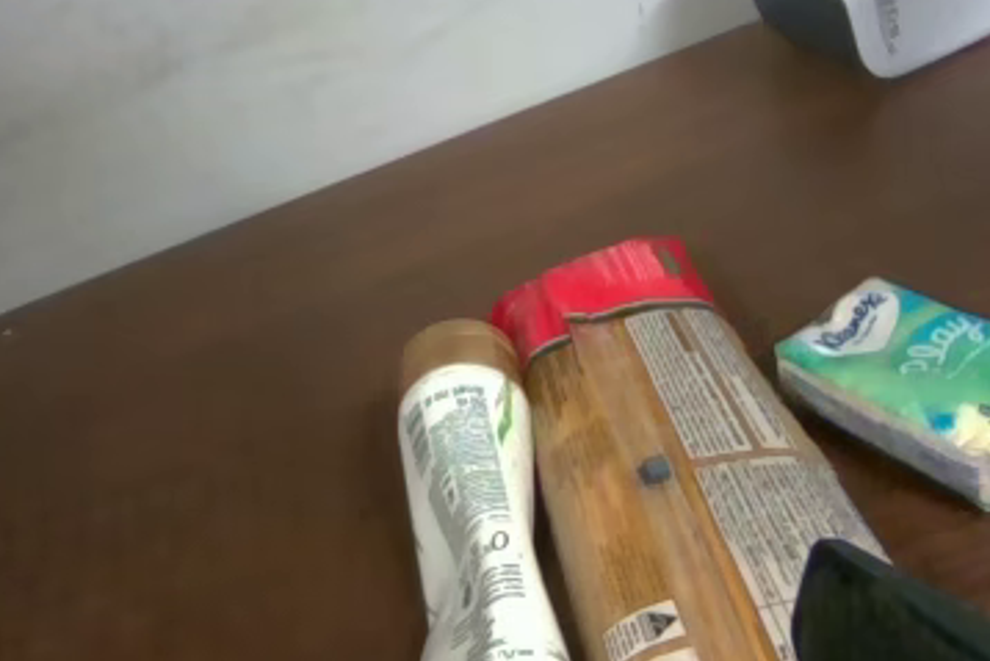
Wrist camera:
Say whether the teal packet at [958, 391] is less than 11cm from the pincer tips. nope
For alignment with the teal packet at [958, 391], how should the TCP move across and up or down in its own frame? 16.9cm to the right; 6.7cm down
